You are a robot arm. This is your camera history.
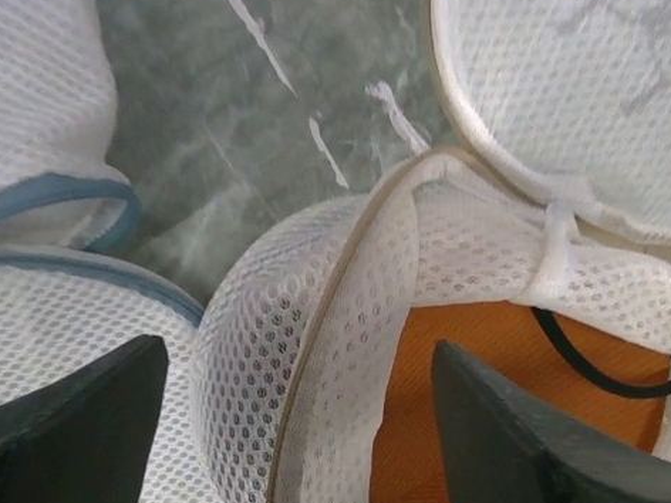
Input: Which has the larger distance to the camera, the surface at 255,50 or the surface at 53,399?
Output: surface at 255,50
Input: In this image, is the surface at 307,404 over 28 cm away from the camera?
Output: Nope
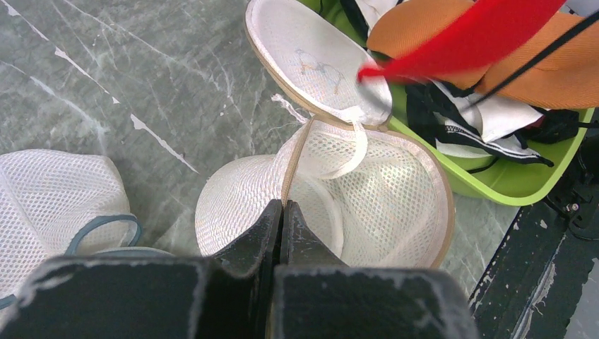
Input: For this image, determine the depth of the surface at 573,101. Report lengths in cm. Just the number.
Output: 25.3
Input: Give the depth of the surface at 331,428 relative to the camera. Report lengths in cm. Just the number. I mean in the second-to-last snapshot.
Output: 15.0
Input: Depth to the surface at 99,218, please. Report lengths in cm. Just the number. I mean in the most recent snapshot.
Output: 24.5
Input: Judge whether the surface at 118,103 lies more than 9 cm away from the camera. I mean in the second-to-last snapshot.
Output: Yep
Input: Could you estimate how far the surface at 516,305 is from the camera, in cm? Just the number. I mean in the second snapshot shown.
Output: 35.6
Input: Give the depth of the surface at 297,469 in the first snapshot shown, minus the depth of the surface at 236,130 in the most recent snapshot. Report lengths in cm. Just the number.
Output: -21.2
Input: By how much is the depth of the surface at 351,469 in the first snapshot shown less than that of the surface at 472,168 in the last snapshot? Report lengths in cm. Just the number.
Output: 23.3
